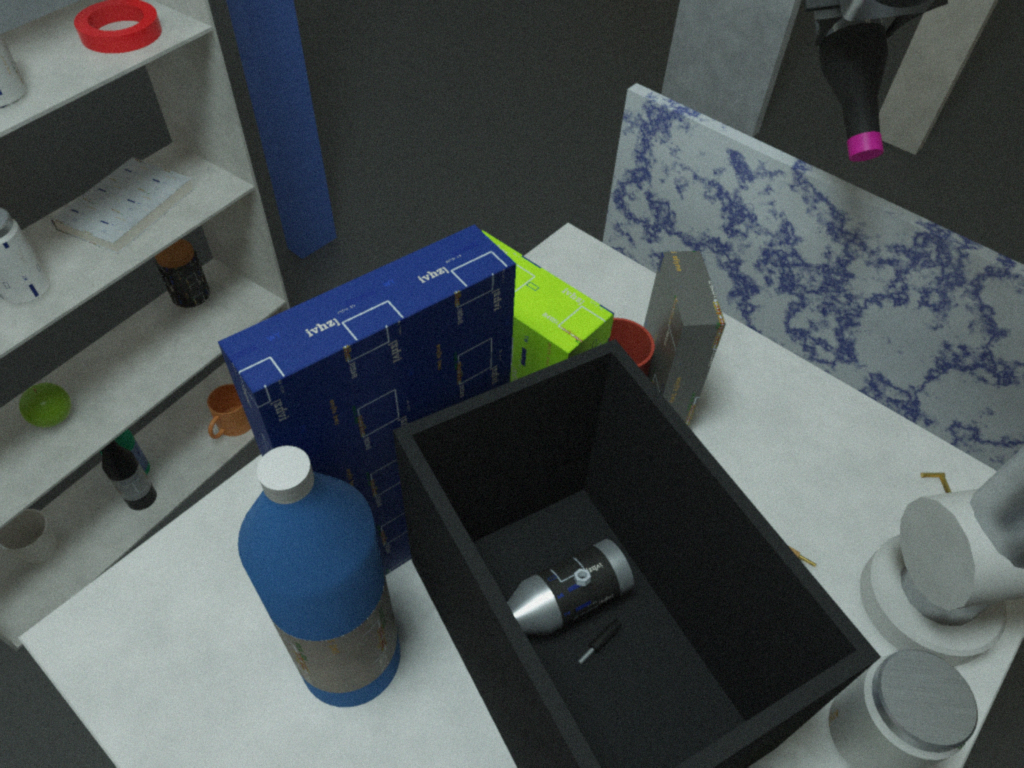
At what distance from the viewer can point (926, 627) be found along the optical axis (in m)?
0.696

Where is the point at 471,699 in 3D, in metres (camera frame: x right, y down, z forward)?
(-0.035, 0.273, 0.677)

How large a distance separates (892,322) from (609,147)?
165.6 cm

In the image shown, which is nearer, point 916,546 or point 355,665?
point 355,665

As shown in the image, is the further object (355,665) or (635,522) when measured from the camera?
(635,522)

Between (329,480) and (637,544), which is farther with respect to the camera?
(637,544)

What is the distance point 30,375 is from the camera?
1.823m

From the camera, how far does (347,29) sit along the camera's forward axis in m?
2.872

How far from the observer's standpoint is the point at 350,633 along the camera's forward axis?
555 mm

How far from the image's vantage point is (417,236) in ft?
7.132

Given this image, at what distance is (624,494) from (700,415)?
0.661ft

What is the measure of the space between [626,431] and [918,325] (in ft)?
1.607

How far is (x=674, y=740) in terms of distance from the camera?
65.9cm

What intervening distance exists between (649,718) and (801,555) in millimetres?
227

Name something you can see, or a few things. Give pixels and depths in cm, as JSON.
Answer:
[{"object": "box", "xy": [378, 365], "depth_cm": 52.6}]

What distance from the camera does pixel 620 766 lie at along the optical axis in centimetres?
64.5

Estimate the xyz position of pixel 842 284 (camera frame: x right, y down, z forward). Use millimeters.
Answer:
(414, -125, 980)

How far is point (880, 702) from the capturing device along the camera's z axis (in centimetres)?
58.8
